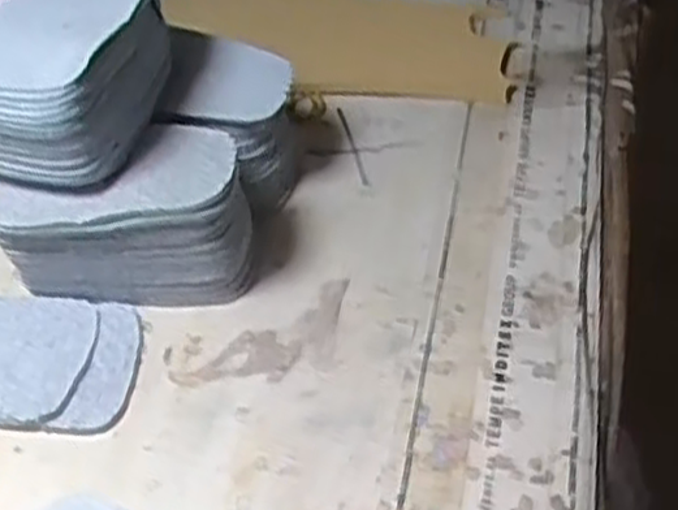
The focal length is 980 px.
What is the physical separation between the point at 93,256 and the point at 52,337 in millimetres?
39

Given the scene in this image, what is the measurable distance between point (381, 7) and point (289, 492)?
355 mm

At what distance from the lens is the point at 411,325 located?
0.424 m

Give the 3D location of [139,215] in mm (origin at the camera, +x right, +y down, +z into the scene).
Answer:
(-79, -16, 387)

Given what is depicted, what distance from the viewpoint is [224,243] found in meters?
0.416

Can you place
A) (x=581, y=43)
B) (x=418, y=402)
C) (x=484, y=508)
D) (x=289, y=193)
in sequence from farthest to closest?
(x=581, y=43) > (x=289, y=193) > (x=418, y=402) > (x=484, y=508)

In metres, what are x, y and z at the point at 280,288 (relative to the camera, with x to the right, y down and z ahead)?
(-0.027, 0.015, 0.445)

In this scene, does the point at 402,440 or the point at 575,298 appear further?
the point at 575,298

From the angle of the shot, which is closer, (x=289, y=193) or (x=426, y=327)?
(x=426, y=327)

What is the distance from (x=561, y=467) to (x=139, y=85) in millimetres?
230

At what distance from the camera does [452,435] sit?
1.258 feet

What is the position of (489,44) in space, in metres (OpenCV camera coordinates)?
(0.086, -0.120, 0.562)

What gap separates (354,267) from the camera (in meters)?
0.447

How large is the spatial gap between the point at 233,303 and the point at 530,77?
21.8cm

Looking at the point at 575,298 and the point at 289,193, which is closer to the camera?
the point at 575,298

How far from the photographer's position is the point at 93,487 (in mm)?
370

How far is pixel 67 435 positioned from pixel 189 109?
154 mm

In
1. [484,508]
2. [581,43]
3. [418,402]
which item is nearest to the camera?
[484,508]

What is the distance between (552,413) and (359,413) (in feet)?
0.246

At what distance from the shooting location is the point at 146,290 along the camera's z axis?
42.6 cm

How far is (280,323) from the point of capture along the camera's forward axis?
429 mm

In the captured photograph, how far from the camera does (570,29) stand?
578mm

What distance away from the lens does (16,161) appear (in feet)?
1.259
